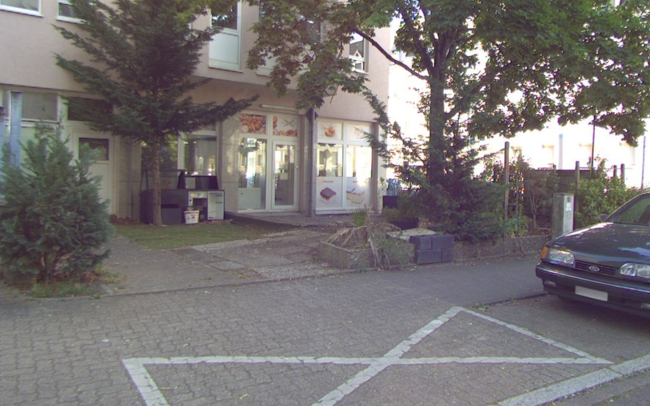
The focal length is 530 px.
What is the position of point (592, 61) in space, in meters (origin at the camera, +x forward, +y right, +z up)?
(10.61, 5.52, 2.79)

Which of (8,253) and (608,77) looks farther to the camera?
(608,77)

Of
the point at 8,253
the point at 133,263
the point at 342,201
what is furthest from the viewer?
the point at 342,201

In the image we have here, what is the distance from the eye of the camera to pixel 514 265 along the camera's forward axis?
27.5 ft

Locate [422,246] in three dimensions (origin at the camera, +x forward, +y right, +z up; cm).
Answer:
(821, 152, -65)

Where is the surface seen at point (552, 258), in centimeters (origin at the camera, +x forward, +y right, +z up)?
(613, 265, -62)

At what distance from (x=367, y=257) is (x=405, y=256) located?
64 centimetres

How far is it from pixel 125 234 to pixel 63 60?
347cm

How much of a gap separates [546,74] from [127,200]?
445 inches

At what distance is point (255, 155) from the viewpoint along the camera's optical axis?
2525 centimetres

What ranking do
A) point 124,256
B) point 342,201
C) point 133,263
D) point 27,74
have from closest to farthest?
point 133,263
point 124,256
point 27,74
point 342,201

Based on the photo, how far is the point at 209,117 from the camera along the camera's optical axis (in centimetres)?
1238

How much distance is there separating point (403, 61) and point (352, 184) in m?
7.08

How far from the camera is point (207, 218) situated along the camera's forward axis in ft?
46.4

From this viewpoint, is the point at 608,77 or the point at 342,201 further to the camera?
the point at 342,201

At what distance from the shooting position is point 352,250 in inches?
302

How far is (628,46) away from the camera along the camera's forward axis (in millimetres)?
9912

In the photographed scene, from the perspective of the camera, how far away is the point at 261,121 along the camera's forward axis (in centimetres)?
1617

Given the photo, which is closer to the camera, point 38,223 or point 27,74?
point 38,223

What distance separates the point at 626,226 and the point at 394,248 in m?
3.05

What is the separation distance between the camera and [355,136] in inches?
720

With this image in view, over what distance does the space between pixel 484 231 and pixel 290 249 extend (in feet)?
10.5

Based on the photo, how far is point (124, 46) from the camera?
1154 cm
